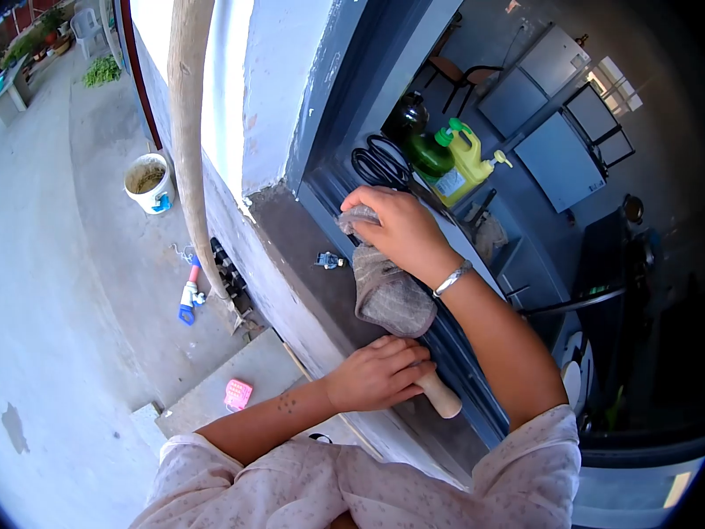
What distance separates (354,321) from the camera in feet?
1.223

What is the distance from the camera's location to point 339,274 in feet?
1.245

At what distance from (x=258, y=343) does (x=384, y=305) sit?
95.7 cm

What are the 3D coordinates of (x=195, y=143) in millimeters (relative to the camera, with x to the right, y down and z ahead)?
(-171, -133, 239)

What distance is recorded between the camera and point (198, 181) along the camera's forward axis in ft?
0.973

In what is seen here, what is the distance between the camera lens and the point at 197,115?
208mm

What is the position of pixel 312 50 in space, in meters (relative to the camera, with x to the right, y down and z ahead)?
(-0.033, -0.192, 0.187)

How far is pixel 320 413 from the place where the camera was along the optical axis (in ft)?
1.046

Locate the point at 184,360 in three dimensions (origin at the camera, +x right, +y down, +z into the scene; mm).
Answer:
(-813, 477, 1083)

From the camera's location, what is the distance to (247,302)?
4.233 ft

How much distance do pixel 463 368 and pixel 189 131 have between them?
1.534ft

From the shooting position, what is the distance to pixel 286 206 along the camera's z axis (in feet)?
1.288

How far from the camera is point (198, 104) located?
200 mm

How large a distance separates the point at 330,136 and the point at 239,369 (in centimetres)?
105.4

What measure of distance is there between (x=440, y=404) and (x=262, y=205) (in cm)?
39.2

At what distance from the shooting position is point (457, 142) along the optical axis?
569mm

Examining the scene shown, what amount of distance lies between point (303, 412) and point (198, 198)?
32.3 centimetres

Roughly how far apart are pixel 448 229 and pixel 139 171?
1596 millimetres
